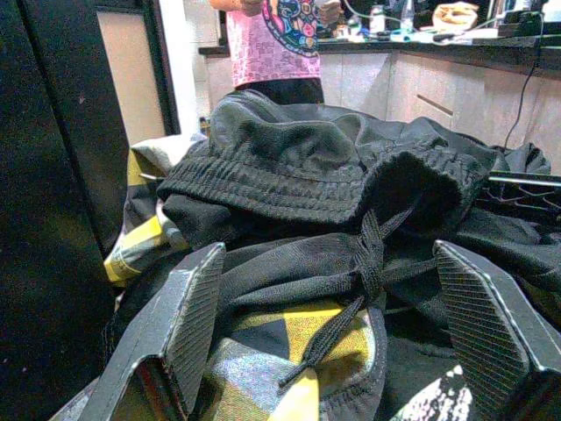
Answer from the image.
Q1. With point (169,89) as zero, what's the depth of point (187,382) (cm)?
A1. around -86.0 cm

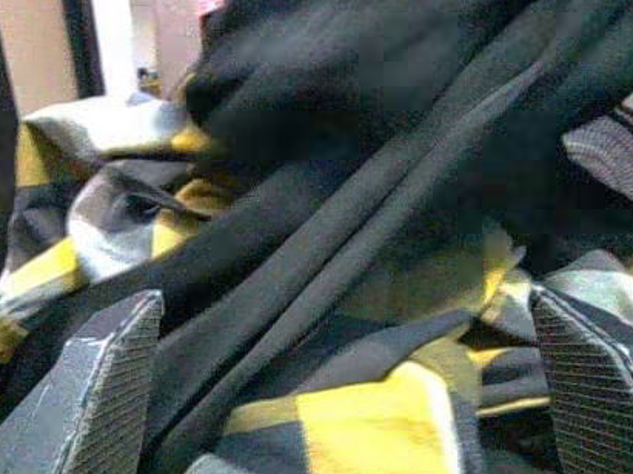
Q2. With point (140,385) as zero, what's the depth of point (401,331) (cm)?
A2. around 6.4 cm

